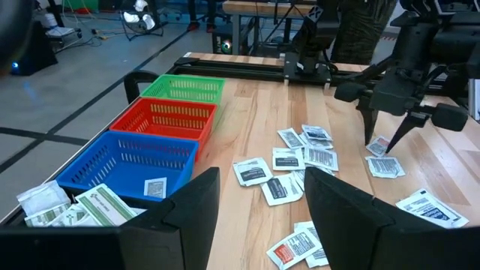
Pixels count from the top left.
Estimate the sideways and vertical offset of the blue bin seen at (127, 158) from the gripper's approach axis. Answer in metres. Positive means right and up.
(-0.195, -0.111)

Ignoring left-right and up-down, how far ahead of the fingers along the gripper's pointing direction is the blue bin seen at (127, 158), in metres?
0.260

